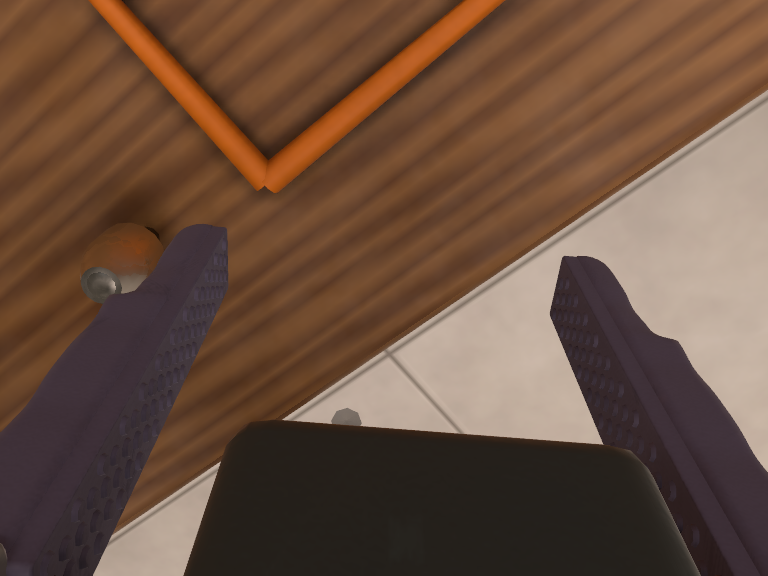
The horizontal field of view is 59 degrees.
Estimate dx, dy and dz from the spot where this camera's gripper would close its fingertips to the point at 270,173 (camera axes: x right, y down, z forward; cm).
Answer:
(-6.1, -5.5, 18.6)

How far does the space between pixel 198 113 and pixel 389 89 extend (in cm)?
9.6

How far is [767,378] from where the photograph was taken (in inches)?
54.67

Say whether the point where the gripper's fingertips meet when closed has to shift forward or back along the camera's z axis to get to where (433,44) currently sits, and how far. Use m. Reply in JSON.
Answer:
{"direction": "forward", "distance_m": 0.156}

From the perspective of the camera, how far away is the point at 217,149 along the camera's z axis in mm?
366

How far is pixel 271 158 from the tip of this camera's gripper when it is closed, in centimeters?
20.9

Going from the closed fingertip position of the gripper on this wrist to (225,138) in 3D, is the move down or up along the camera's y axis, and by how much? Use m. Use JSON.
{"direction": "up", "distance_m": 0.072}

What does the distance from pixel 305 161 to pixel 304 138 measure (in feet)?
0.038

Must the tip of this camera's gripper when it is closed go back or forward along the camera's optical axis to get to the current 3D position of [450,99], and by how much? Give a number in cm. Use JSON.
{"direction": "forward", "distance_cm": 18.1}

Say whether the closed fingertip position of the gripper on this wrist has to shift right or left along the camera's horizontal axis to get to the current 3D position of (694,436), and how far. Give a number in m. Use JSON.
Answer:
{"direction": "right", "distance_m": 0.045}

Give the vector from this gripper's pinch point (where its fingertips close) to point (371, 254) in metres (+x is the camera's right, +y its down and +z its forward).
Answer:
(-0.009, -0.015, 0.220)

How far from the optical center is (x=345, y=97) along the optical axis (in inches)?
13.52

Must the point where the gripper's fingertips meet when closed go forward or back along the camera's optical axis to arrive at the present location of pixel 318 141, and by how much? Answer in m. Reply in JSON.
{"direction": "forward", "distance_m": 0.178}

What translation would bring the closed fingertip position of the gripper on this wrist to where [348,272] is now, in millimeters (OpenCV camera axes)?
(-23, -5, 225)

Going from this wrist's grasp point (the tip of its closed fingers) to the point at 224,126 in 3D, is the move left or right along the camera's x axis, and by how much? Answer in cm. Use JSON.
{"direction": "left", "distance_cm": 8.3}

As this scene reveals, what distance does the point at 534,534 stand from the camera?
42 millimetres

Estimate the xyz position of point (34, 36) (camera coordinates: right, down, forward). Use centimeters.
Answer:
(-17.6, -12.7, 34.5)

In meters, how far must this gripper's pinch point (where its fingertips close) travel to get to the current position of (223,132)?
0.210

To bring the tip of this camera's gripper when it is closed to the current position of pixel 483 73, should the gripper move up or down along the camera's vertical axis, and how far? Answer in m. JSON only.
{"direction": "up", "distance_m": 0.104}
